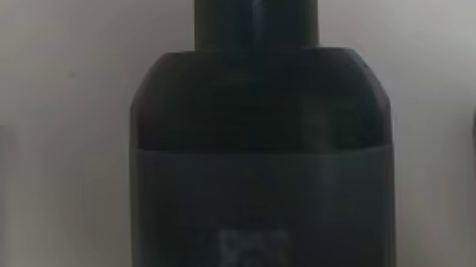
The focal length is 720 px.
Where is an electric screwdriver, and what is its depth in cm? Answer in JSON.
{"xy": [260, 229], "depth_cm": 7.9}
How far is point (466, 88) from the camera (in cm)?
10.3
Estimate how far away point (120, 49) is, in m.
0.109
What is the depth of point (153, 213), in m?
0.084
